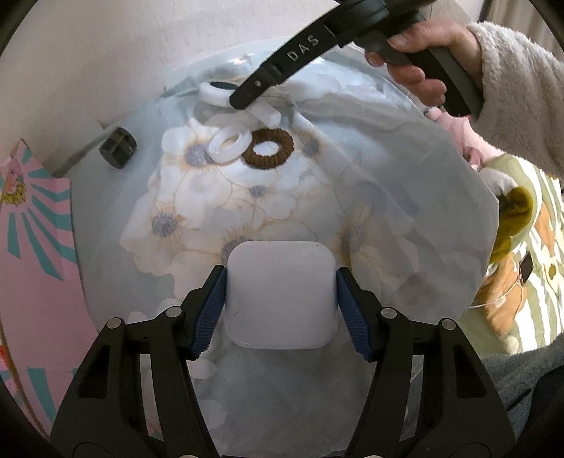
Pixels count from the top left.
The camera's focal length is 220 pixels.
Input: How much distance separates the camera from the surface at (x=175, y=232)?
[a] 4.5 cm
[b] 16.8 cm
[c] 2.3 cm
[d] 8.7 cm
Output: [b]
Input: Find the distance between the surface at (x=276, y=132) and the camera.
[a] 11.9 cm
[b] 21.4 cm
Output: [b]
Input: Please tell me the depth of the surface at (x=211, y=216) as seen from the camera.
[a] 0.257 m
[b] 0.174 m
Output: [b]
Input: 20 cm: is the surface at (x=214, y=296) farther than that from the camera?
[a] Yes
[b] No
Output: [b]
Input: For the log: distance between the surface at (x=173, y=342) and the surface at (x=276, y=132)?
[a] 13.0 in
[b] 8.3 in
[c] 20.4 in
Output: [b]
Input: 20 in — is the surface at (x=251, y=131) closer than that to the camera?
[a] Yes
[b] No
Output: [a]
